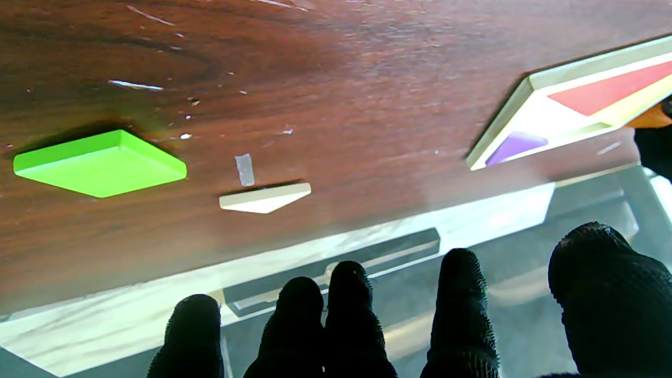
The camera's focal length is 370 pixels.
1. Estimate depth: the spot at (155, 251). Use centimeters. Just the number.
39.9
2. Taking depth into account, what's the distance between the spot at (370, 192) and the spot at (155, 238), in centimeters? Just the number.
21.4
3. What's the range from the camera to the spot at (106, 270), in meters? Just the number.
0.420
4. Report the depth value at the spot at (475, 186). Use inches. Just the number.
21.2
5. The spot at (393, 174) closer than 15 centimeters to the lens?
no
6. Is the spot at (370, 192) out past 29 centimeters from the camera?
yes
